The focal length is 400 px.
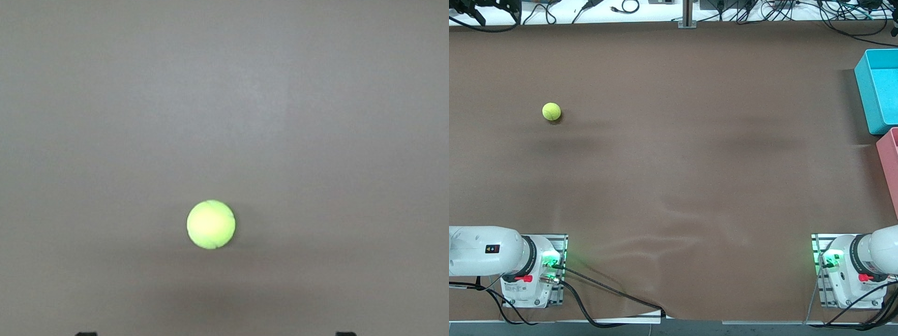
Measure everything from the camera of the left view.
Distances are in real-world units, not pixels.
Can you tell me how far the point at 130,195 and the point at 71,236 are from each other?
10.6cm

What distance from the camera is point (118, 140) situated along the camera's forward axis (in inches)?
22.95

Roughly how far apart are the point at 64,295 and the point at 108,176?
0.626ft

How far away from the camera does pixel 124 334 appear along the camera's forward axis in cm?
59.1

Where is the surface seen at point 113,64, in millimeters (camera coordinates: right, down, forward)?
(-156, -145, 580)

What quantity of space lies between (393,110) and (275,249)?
261mm

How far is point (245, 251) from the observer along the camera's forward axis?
22.84 inches

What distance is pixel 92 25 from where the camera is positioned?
57.9 centimetres

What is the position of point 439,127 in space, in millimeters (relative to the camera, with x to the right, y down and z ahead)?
(308, -58, 561)

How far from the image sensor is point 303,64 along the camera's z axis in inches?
22.35

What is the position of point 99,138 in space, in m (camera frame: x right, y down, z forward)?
(-0.179, -0.041, 0.584)

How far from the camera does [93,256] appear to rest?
1.935 ft

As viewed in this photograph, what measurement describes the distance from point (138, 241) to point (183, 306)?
11.8cm

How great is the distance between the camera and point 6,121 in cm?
58.9

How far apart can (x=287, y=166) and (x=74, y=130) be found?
12.17 inches

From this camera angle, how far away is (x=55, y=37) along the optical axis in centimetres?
58.2

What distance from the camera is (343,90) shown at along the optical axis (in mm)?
566

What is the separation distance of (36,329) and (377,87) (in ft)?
2.01
